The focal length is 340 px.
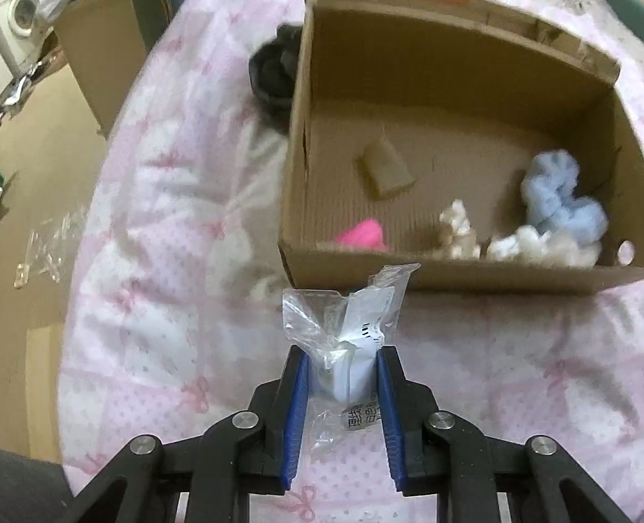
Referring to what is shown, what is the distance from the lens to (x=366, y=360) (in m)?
0.108

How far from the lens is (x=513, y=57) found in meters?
0.210

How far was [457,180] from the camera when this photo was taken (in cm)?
27.3

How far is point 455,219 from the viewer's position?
0.220 m

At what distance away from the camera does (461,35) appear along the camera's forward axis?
20.2cm

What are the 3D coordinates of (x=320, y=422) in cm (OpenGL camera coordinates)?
(-0.1, -6.2, -12.2)

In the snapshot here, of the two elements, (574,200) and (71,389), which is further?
(574,200)

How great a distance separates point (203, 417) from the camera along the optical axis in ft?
0.625

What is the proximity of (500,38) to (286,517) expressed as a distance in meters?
0.351

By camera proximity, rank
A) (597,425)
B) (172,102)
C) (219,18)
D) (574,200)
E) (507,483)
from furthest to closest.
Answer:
(219,18), (172,102), (574,200), (597,425), (507,483)

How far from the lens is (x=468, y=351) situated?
0.213 m

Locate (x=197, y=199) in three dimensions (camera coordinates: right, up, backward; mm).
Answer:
(-105, 52, -271)

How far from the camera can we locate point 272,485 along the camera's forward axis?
2.55 inches

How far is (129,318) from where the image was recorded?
0.216m

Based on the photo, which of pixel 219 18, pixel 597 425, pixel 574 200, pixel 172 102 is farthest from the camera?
pixel 219 18

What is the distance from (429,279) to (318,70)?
0.193m

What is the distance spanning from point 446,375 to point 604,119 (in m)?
0.281

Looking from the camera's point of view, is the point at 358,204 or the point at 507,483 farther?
the point at 358,204

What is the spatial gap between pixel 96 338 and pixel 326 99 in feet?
0.913

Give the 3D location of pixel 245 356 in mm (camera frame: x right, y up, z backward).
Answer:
(-49, -60, -208)

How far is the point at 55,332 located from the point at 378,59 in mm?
773

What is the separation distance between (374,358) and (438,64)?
0.804 feet
